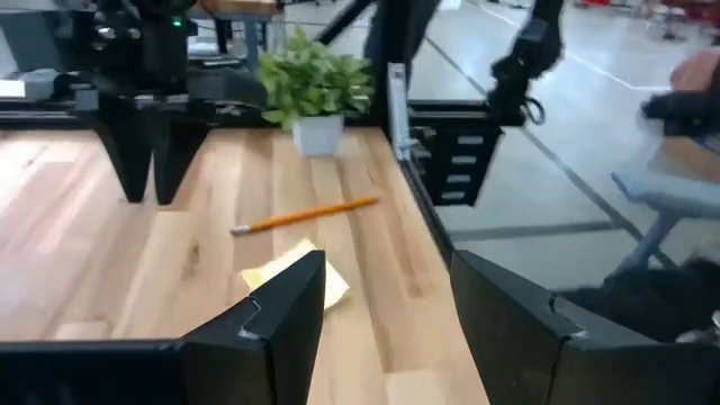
[request] By how much should the gripper move forward to bring its tips level with the pencil at (x=304, y=214)? Tell me briefly.
[reply] 12.2 in from the fingertips.
[request] left/right distance from the fingertips to the pencil at (x=304, y=214)
Answer in a sentence.
[reply] It's 3.2 in to the left.
